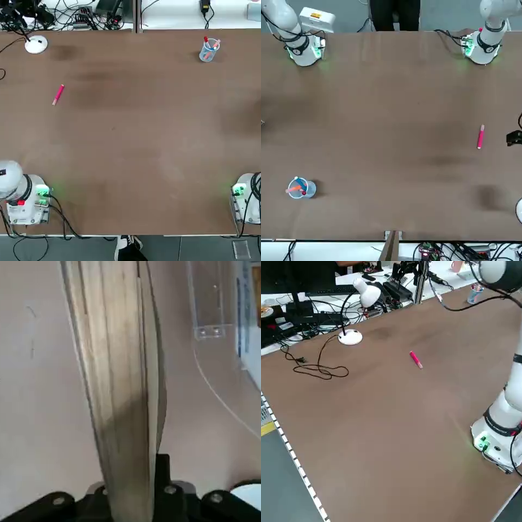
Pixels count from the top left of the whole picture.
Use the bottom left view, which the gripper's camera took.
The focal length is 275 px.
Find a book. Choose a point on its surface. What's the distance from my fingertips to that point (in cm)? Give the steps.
Where the fingertips would meet: pixel (147, 465), depth: about 15.6 cm
Book: pixel (116, 375), depth: about 8.5 cm
Forward = object depth - fingertip depth = 8.5 - 15.6 = -7.1 cm
Right of the fingertips: about -0.6 cm
Down from the fingertips: about -5.3 cm
Distance = sqrt(forward^2 + right^2 + down^2) = sqrt((-7.1)^2 + (-0.6)^2 + (-5.3)^2) = 8.9 cm
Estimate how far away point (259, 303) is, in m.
0.22
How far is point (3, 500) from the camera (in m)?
0.85
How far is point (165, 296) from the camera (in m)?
0.40
